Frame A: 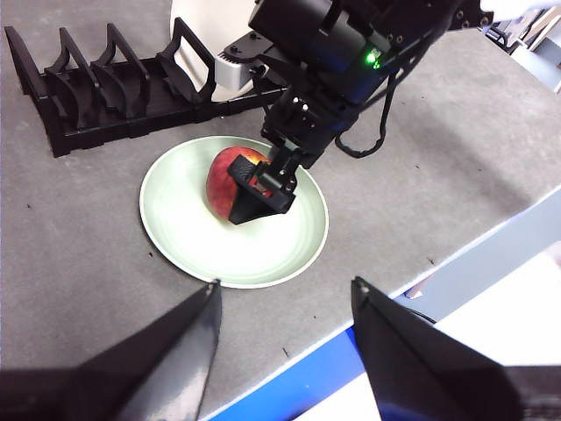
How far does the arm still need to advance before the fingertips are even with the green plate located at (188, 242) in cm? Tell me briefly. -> The axial distance from the jaws to the green plate located at (188, 242) is 24.9 centimetres.
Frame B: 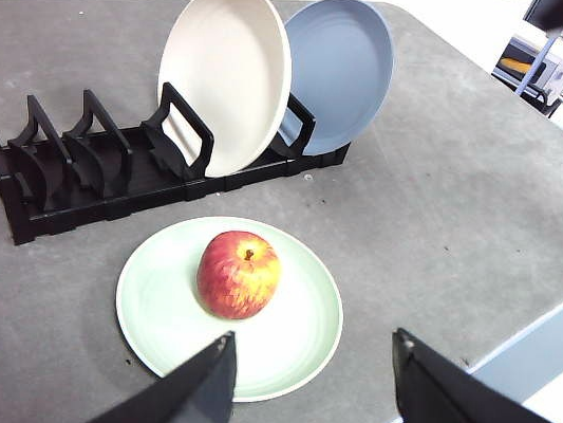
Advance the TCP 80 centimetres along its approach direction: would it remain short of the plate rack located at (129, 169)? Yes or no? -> no
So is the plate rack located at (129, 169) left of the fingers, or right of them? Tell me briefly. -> To center on the plate rack located at (129, 169), the arm must translate left.
